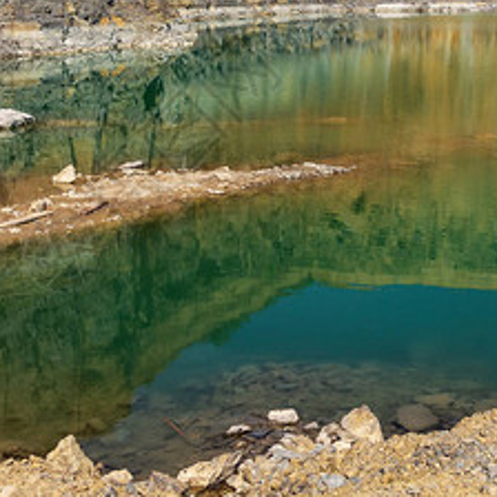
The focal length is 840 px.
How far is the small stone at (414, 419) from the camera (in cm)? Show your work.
Edges: (395, 417), (438, 417)
Physical span: about 38.6 cm
Span in pixels = 438 - 395 = 43 px
Depth = focal length * physical span / span in pixels = 840 * 38.6 / 43 = 754.0 cm
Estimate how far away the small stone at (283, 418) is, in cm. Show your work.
Edges: (266, 417), (299, 416)
Physical span: about 28.9 cm
Span in pixels = sqrt((299 - 266)^2 + (417 - 416)^2) = 33 px
Depth = focal length * physical span / span in pixels = 840 * 28.9 / 33 = 735.6 cm
